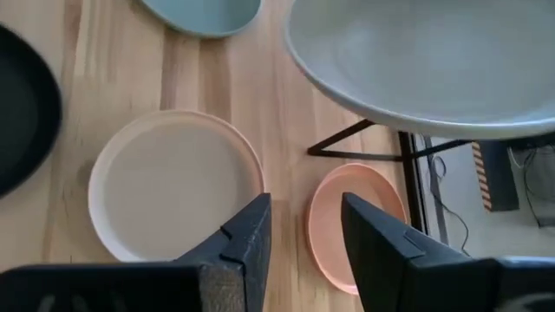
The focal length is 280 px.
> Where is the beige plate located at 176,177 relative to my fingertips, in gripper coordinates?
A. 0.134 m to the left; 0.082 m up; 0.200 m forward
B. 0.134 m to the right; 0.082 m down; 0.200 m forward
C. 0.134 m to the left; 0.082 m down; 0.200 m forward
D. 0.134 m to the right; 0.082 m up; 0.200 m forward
C
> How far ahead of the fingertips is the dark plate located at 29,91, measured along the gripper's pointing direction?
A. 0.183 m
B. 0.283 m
A
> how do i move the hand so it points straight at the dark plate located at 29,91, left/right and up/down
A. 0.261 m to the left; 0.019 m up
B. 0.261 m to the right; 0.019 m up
A
